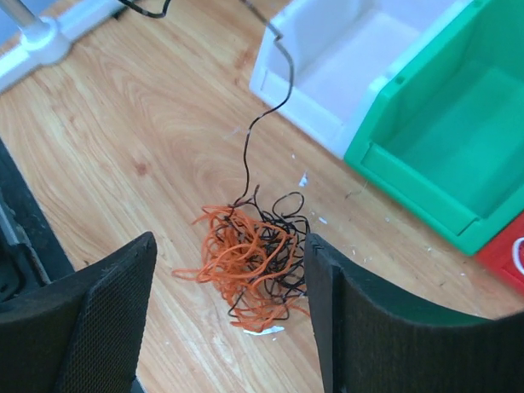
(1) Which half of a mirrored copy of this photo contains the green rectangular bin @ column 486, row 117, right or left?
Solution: left
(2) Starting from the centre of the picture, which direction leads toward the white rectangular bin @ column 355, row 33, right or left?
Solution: right
